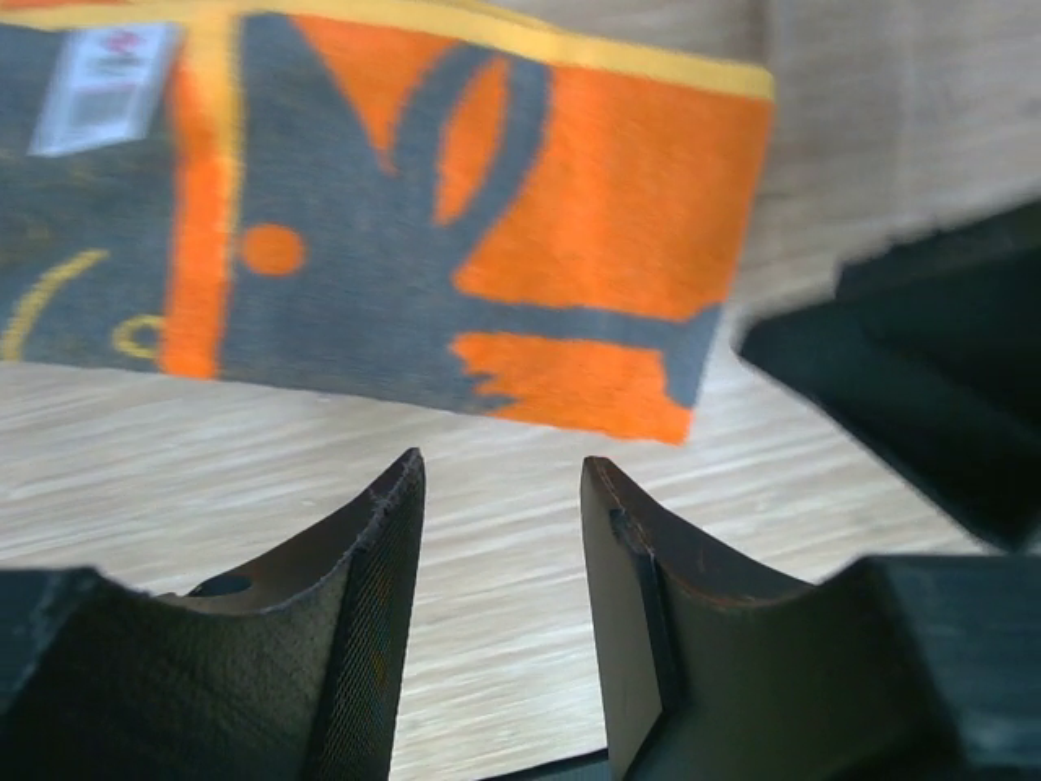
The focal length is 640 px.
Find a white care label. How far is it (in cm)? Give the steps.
Position in the image: (114, 69)
Edges: (54, 74), (155, 105)
Size in the image = sqrt((155 - 54)^2 + (105 - 74)^2) = 106 px
Real size ≈ 3.0 cm
Depth = focal length * real size / size in the image = 640 * 3.0 / 106 = 18.1 cm
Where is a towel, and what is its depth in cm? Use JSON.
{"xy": [472, 207], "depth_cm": 21.0}
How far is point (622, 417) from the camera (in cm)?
23.1
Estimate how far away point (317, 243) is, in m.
0.208
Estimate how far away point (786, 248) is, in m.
0.240
